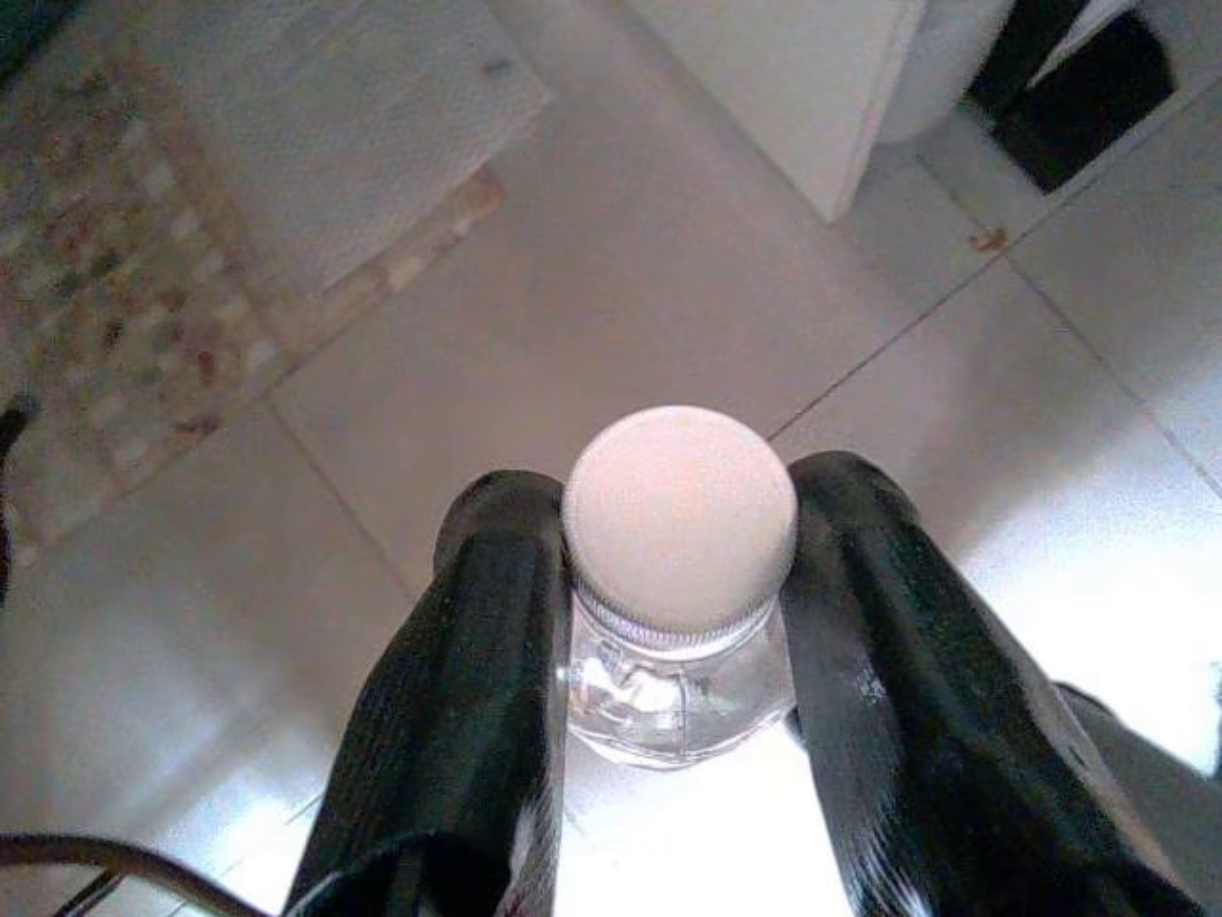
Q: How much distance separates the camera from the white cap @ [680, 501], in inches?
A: 3.4 inches
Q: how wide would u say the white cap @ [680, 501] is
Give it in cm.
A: 2.5 centimetres
